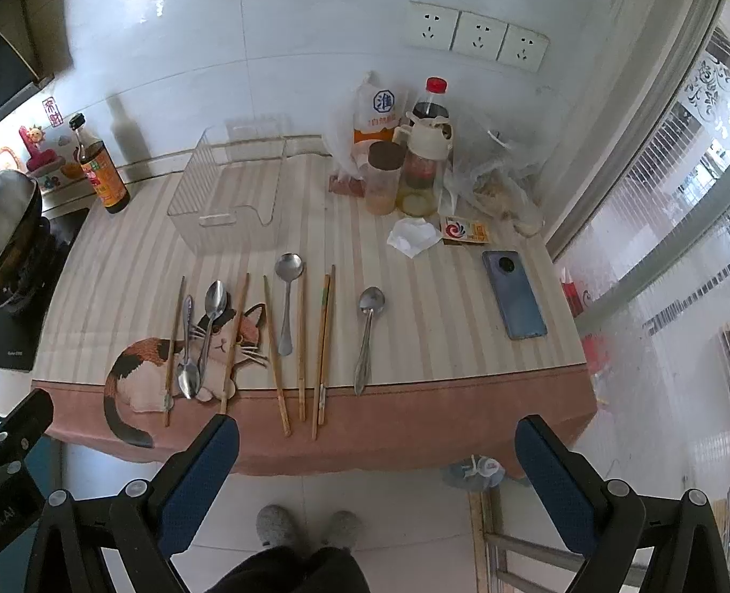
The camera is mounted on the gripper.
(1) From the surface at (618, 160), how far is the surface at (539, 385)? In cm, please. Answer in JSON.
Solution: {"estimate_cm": 44.7}
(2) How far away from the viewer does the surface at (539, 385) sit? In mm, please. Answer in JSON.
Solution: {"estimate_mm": 452}
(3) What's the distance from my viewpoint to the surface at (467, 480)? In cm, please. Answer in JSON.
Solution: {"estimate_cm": 84.6}
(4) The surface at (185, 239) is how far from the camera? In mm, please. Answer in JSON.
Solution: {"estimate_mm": 483}
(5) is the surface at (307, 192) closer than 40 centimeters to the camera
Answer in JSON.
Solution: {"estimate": false}
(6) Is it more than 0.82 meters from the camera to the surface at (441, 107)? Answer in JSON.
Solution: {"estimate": false}
